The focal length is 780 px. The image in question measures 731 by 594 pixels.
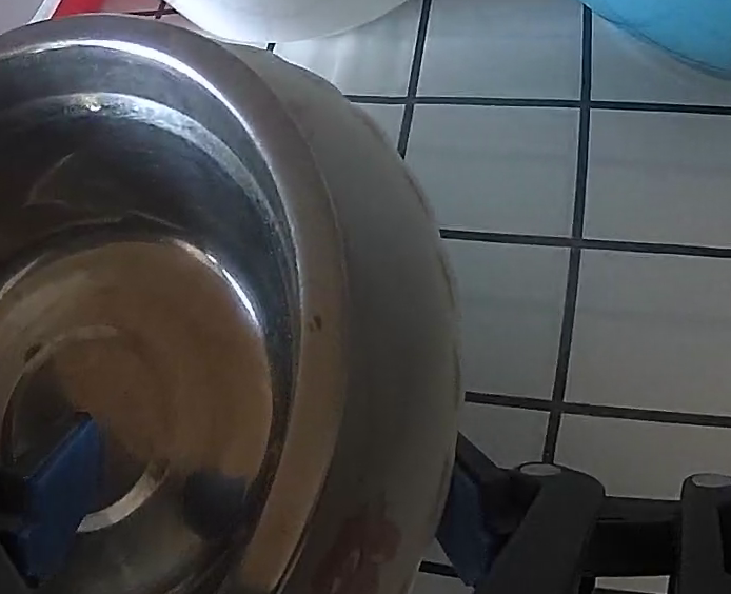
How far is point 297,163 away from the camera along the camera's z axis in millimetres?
105

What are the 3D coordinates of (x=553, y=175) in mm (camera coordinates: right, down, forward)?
(48, -30, 194)

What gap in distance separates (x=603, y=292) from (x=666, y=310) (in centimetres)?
1.6

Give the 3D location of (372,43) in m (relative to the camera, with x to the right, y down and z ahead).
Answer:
(0.003, -0.075, 0.225)

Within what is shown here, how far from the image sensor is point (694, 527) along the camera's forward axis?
0.081m

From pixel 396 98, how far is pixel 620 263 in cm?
7.8

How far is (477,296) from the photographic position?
188 mm

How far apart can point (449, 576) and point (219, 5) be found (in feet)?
0.532

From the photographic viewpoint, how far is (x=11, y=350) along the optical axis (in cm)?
15.8

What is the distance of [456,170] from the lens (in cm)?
20.2

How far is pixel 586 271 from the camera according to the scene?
18.3 centimetres

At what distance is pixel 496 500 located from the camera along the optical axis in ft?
0.316

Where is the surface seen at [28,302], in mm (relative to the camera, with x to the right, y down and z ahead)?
(-72, 2, 158)

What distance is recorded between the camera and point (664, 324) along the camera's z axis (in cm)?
17.3

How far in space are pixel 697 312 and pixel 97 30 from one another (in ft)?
0.466

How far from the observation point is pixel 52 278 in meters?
0.158
